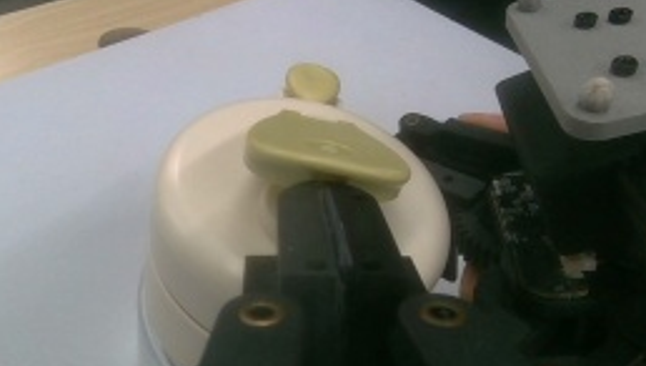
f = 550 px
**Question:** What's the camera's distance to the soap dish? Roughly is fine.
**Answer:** not in frame

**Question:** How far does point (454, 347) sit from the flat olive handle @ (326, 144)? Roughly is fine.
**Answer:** 52 millimetres

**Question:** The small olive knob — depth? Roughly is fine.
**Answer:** 182 millimetres

